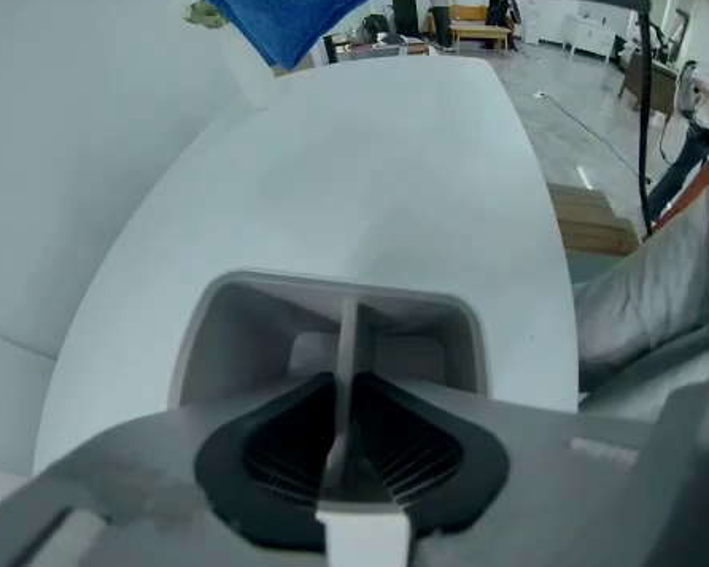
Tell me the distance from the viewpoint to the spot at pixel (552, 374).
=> about 4.8 inches
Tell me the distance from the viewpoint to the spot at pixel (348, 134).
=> about 11.0 inches
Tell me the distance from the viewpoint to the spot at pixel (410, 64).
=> about 15.0 inches
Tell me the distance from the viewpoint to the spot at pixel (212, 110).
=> about 22.3 inches
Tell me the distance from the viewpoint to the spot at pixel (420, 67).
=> about 14.3 inches
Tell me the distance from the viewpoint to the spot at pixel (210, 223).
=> about 10.1 inches
